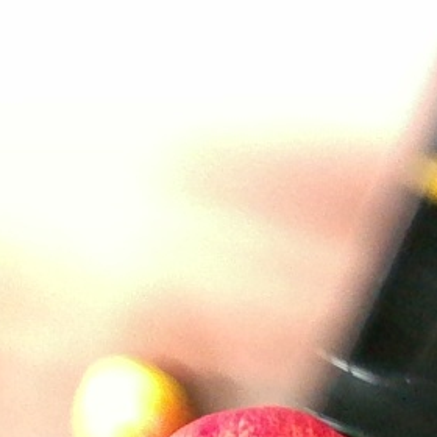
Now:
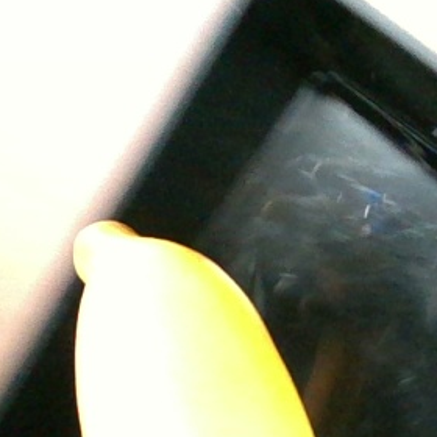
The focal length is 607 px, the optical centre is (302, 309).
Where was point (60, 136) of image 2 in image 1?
[229, 131]
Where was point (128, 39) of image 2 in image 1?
[276, 28]
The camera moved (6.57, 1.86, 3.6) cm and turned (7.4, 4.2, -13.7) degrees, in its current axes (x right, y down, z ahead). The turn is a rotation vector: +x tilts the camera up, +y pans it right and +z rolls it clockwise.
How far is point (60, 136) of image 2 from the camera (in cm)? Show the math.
Match in image 1: (229, 131)
Lens distortion: small
Corrected for the turn = (229, 131) rotated by (-7.4, -4.2, 13.7) degrees = (221, 195)
Parallax in x = 221 - 60 = 161 px
Pixels from centre = 221 - 302 = -81 px
Depth = (focal length * move right - pixels from centre * move ahead) / parallax = (607 * 6.57 - (-81) * 3.6) / 161 = (3987.99 - (-291.6)) / 161 = 4279.59 / 161 = 26.6 cm
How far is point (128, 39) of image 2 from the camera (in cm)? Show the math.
Match in image 1: (276, 28)
Lens distortion: small
Corrected for the turn = (276, 28) rotated by (-7.4, -4.2, 13.7) degrees = (289, 114)
Parallax in x = 289 - 128 = 161 px
Pixels from centre = 289 - 302 = -13 px
Depth = (focal length * move right - pixels from centre * move ahead) / parallax = (607 * 6.57 - (-13) * 3.6) / 161 = (3987.99 - (-46.8)) / 161 = 4034.79 / 161 = 25.1 cm
